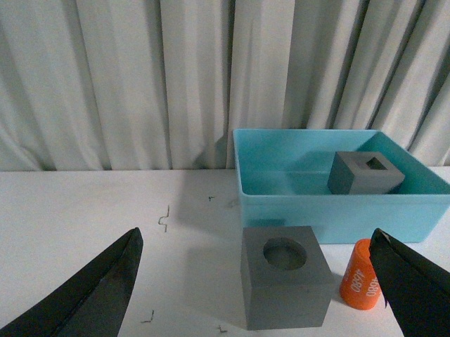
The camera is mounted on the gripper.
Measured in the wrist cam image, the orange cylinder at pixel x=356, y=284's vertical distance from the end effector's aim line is 8.4 inches down.
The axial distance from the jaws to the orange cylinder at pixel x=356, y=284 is 5.6 inches.
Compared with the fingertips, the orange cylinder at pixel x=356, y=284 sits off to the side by 5.9 inches to the right.
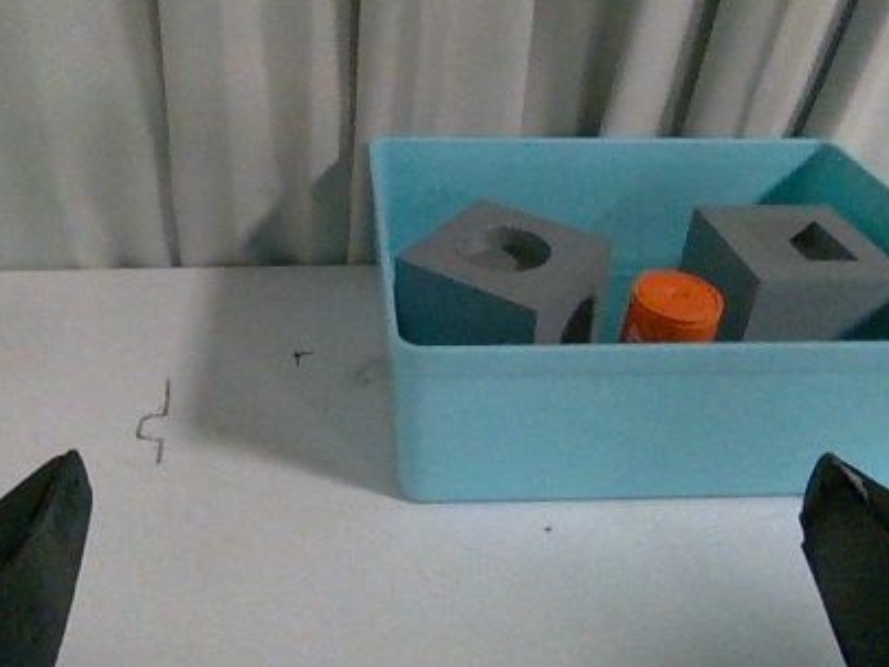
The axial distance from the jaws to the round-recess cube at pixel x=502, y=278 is 12.8 inches.
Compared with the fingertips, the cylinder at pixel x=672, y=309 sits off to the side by 6.2 inches to the right.
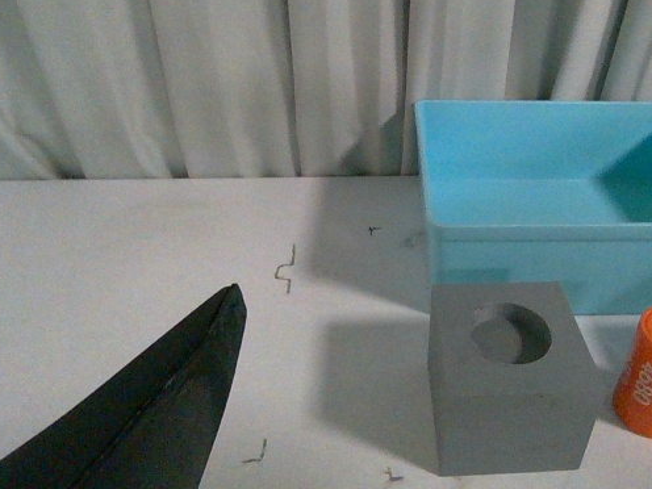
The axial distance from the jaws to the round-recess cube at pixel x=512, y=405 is 4.4 inches.
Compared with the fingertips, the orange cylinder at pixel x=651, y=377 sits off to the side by 5.9 inches to the right.
